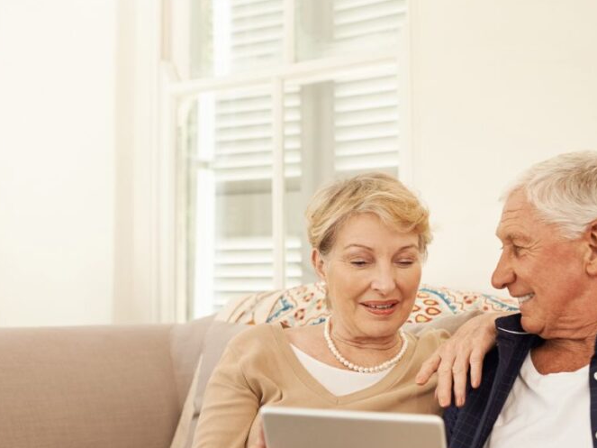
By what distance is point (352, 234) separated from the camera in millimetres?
1640

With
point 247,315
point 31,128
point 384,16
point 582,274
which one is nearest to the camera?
point 582,274

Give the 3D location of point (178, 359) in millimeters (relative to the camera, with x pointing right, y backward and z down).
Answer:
(-289, -2158, 326)

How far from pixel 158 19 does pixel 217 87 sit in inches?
13.3

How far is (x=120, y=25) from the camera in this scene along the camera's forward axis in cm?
306

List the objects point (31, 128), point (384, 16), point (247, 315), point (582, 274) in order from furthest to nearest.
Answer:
point (31, 128) → point (384, 16) → point (247, 315) → point (582, 274)

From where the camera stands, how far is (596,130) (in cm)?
215

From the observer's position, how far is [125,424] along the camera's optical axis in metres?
1.93

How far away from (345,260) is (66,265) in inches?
67.3

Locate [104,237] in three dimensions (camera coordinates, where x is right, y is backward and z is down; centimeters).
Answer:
(-66, -301, 5)

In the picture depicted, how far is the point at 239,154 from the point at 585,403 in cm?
175

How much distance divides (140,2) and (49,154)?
2.08ft

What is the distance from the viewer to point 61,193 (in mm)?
3131

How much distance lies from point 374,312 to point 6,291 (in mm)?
2037

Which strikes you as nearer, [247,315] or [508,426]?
[508,426]

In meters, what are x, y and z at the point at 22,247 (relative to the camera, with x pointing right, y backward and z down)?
(-1.01, -3.23, 0.09)

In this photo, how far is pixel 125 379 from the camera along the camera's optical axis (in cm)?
200

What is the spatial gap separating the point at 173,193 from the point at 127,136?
26 centimetres

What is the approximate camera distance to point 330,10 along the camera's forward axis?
2.78 metres

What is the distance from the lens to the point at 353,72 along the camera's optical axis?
2.71 m

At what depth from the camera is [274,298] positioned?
7.09 ft

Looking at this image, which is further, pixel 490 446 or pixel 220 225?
pixel 220 225

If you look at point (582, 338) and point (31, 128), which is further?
point (31, 128)
